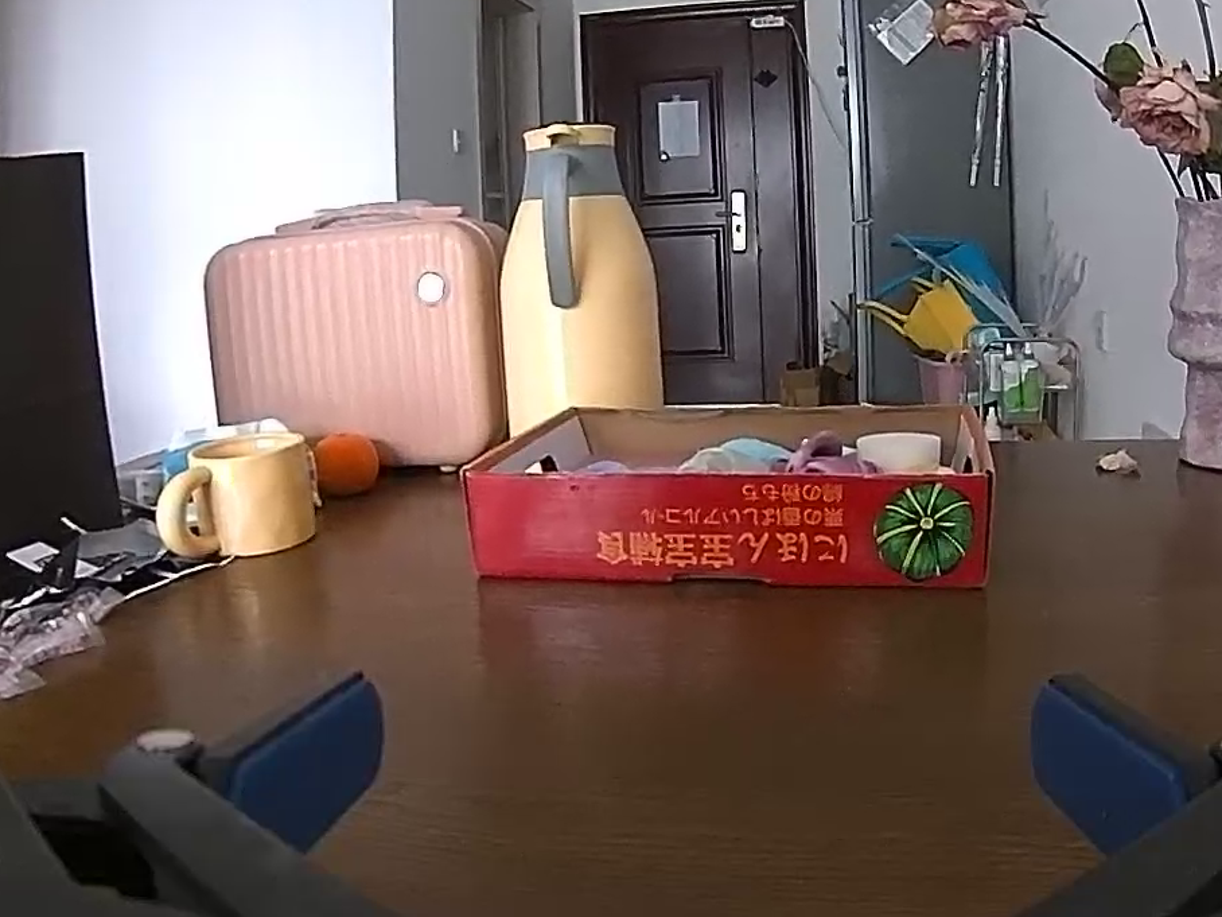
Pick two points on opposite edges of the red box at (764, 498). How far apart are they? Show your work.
True size ≈ 32.3 cm
Opposite edges: (464, 498), (991, 498)
Size in the image = 991 - 464 = 527 px
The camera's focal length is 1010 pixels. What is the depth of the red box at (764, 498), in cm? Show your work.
Distance = focal length × true size / size in the image = 1010 × 32.3 / 527 = 61.9 cm
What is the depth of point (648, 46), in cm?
498.3
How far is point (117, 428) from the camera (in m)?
3.357
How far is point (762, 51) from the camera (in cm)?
491.4
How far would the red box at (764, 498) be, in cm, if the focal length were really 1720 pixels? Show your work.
Distance = focal length × true size / size in the image = 1720 × 32.3 / 527 = 105.4 cm
